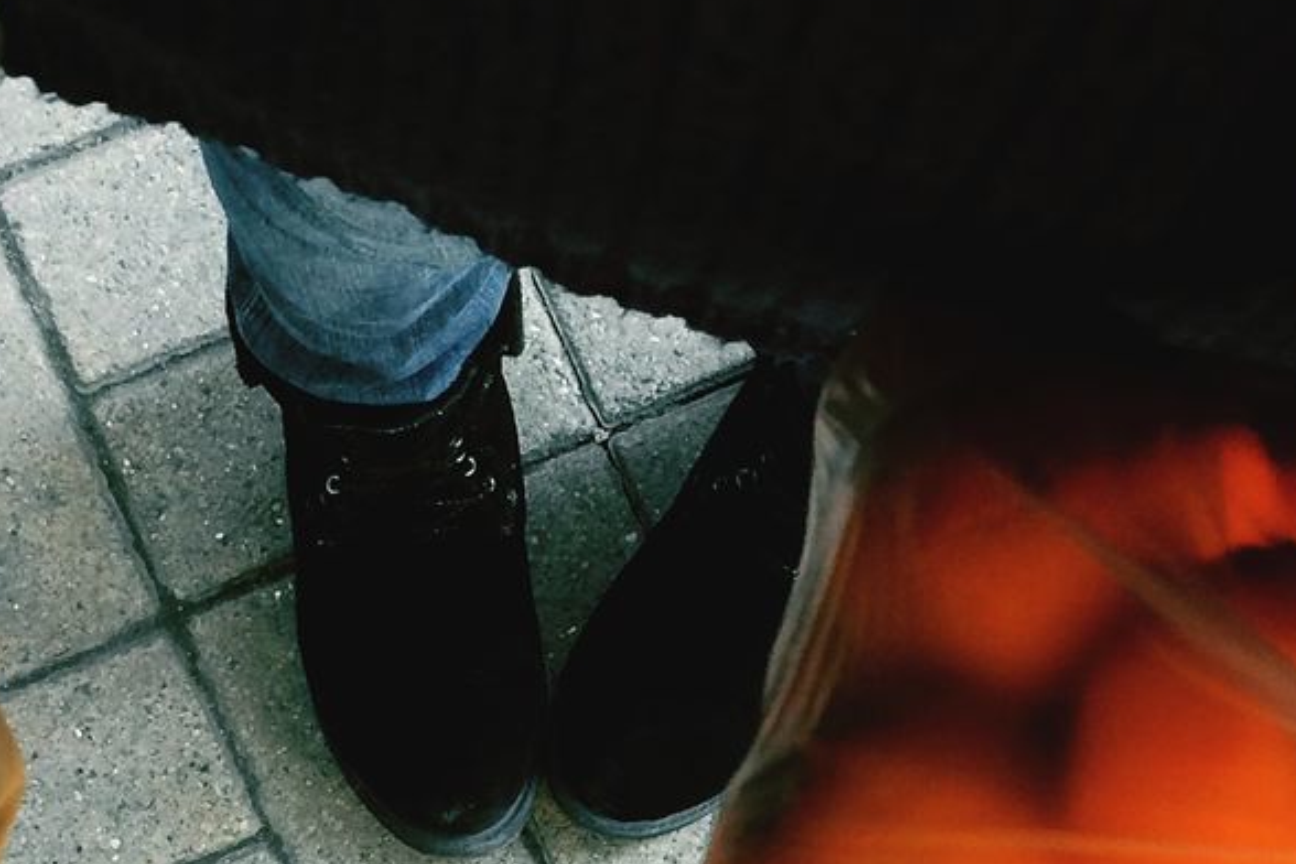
Relative to the point at x=1118, y=166, the black ankle boot at x=415, y=600 is further back by sixty-one centimetres.
The point at x=823, y=14 sits ninety-three centimetres from the camera.
The point at x=1019, y=175 sits ninety-six centimetres from the camera.
The real-world distance between the point at x=117, y=393 and the black ankle boot at x=415, y=600 is approximately seventeen centimetres.
